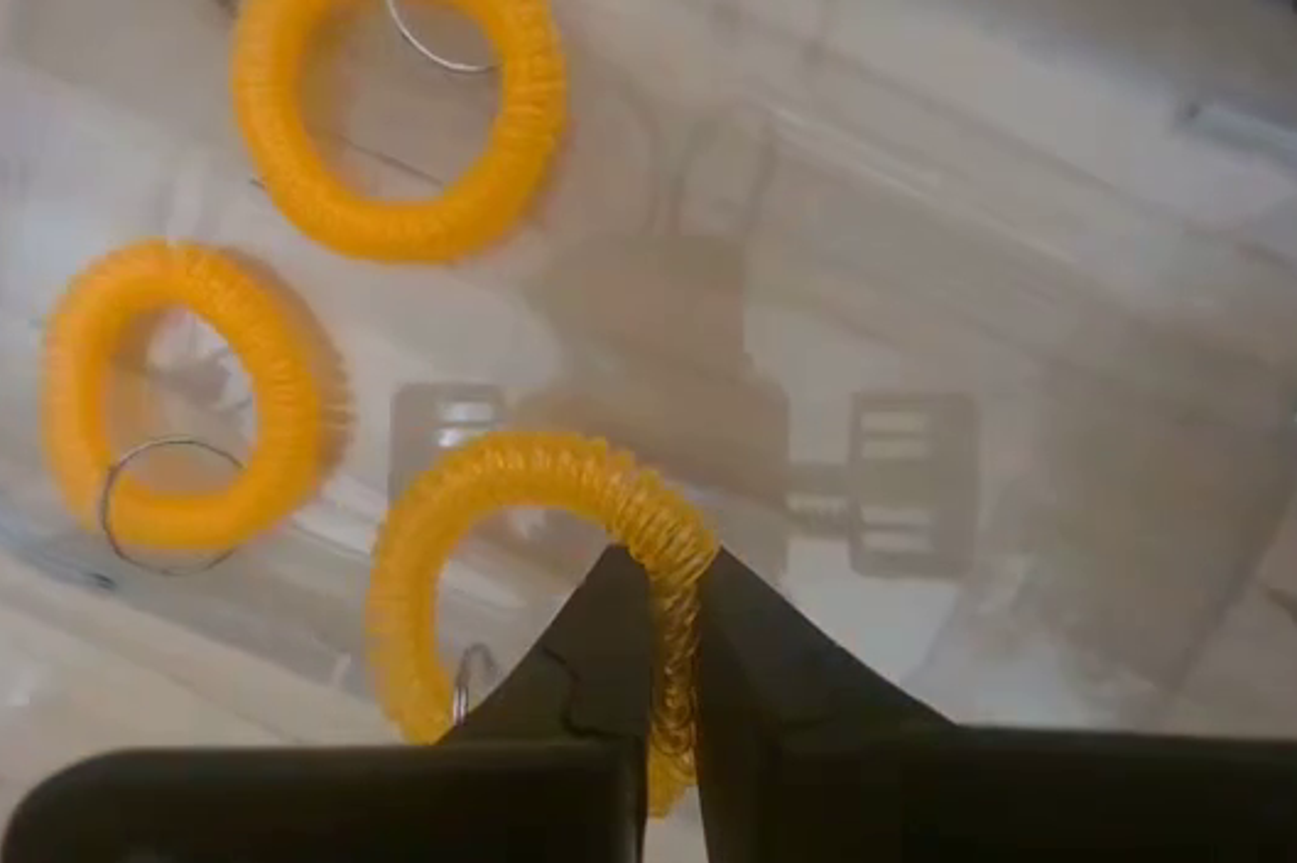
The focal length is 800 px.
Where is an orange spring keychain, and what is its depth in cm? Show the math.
Pixel: (153, 278)
Endpoints: (178, 547), (203, 249)
Apparent size = √((203 - 178)² + (547 - 249)²) = 299 px
Real size ≈ 5.3 cm
Distance from the camera = focal length × real size / apparent size = 800 × 5.3 / 299 = 14.2 cm
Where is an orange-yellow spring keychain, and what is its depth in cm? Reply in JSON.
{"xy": [562, 469], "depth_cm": 10.9}
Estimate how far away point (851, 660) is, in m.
0.073
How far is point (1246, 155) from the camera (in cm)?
12.4
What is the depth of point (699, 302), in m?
0.135
